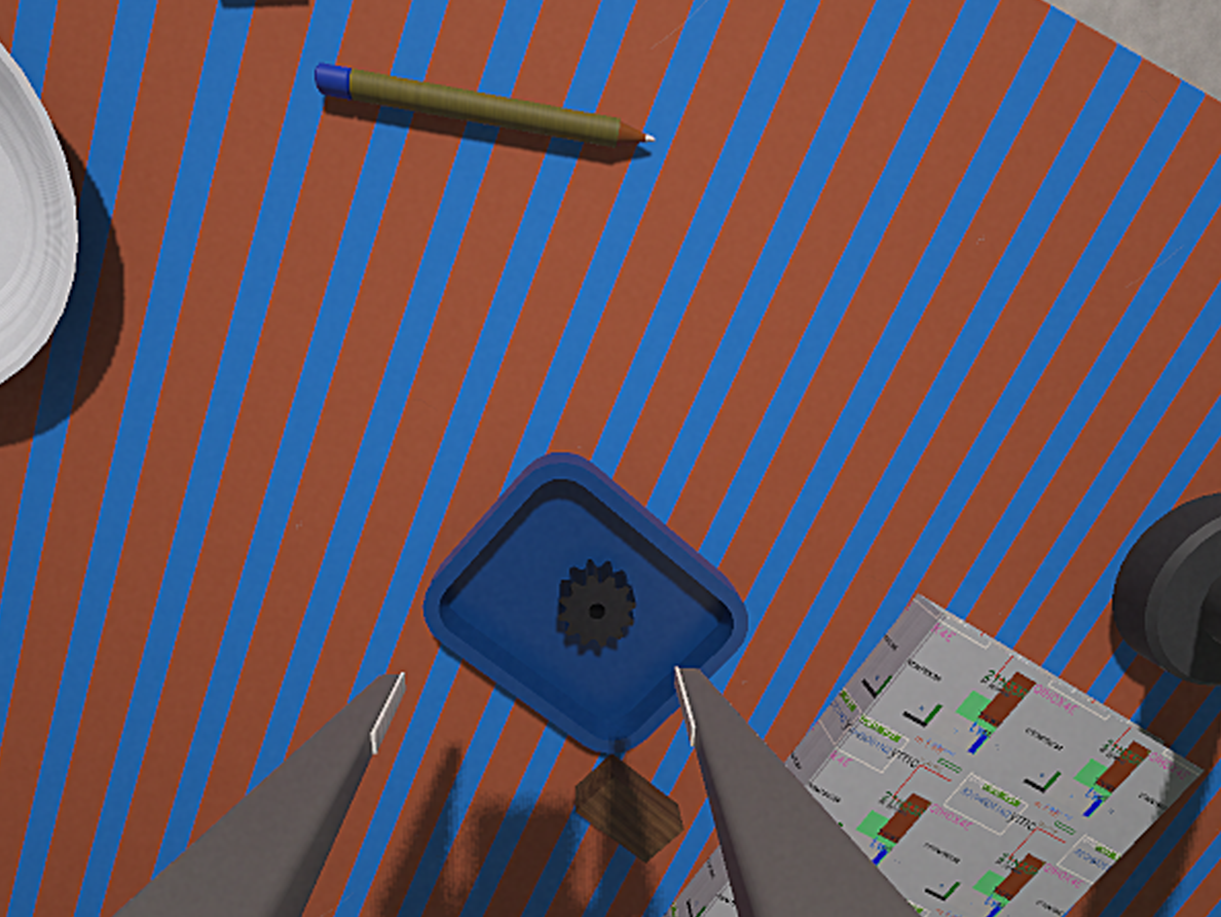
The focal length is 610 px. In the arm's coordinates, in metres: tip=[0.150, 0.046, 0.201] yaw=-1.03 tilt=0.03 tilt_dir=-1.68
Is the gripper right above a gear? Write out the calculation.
Gear: pixel (597, 593)
Going straight down, the gripper lands at: (551, 513)
Offset right in the image: about 0.018 m
Offset up in the image: about -0.030 m
Image right, in the arm's axes = (cos(yaw), sin(yaw)) = (cos(-1.03), sin(-1.03)) = (0.515, -0.857)
Image up, in the arm's axes = (-sin(yaw), cos(yaw)) = (0.857, 0.515)
Move = offset right * image right + offset up * image up = 0.018 * (0.515, -0.857) + (-0.030) * (0.857, 0.515) = (-0.016, -0.031) m
Goal = tip + move = (0.150, 0.046) + (-0.016, -0.031) = (0.134, 0.015) m
Distance to move = sqrt((-0.016)^2 + (-0.031)^2) = 0.035 m
Lined up (within 0.02 m)? 0.035 >= 0.02, so no
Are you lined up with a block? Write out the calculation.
Block: pixel (627, 809)
Going straight down, the gripper lands at: (551, 513)
Offset right in the image: about 0.033 m
Offset up in the image: about -0.145 m
Image right, in the arm's axes = (cos(yaw), sin(yaw)) = (cos(-1.03), sin(-1.03)) = (0.515, -0.857)
Image up, in the arm's axes = (-sin(yaw), cos(yaw)) = (0.857, 0.515)
Move = offset right * image right + offset up * image up = 0.033 * (0.515, -0.857) + (-0.145) * (0.857, 0.515) = (-0.107, -0.103) m
Goal = tip + move = (0.150, 0.046) + (-0.107, -0.103) = (0.043, -0.057) m
Distance to move = sqrt((-0.107)^2 + (-0.103)^2) = 0.149 m
Lined up (within 0.02 m)? 0.149 >= 0.02, so no
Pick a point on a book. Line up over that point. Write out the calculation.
Book: pixel (946, 804)
Going straight down, the gripper lands at: (551, 513)
Offset right in the image: about 0.186 m
Offset up in the image: about -0.145 m
Image right, in the arm's axes = (cos(yaw), sin(yaw)) = (cos(-1.03), sin(-1.03)) = (0.515, -0.857)
Image up, in the arm's axes = (-sin(yaw), cos(yaw)) = (0.857, 0.515)
Move = offset right * image right + offset up * image up = 0.186 * (0.515, -0.857) + (-0.145) * (0.857, 0.515) = (-0.028, -0.234) m
Goal = tip + move = (0.150, 0.046) + (-0.028, -0.234) = (0.122, -0.188) m
Distance to move = sqrt((-0.028)^2 + (-0.234)^2) = 0.236 m
Lined up before moving (within 0.02 m)? 0.236 >= 0.02, so no
